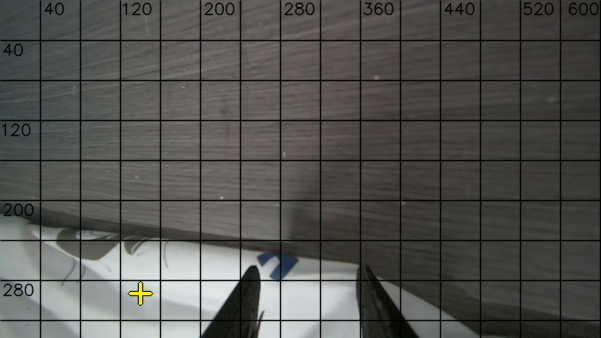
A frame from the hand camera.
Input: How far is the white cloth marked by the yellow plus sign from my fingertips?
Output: Approximately 0.127 m.
